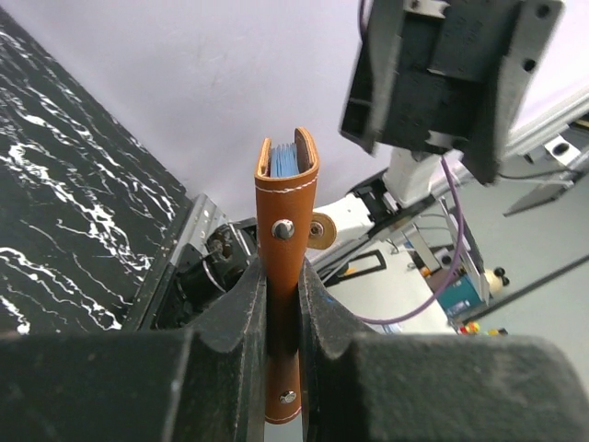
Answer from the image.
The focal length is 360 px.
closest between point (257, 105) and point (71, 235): point (71, 235)
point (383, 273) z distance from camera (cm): 324
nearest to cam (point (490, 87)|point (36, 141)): point (490, 87)
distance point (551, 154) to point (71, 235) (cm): 84
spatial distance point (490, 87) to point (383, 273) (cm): 317
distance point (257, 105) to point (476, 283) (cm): 55
